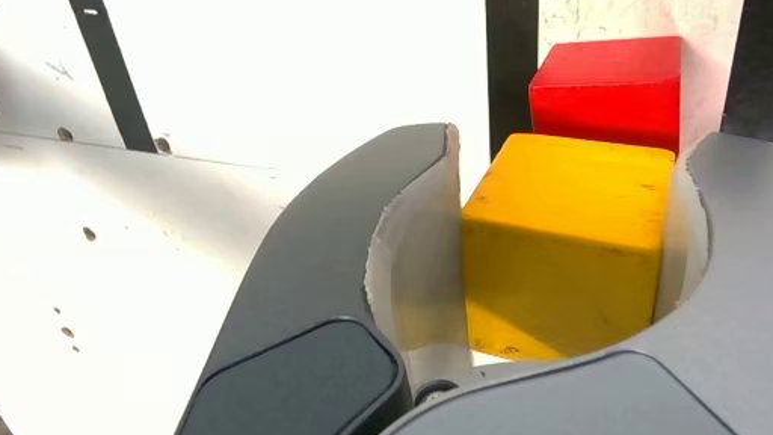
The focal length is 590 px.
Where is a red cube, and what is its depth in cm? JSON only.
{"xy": [612, 91], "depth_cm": 15.7}
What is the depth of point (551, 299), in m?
0.12
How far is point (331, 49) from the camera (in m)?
0.23
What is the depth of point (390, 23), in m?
0.21
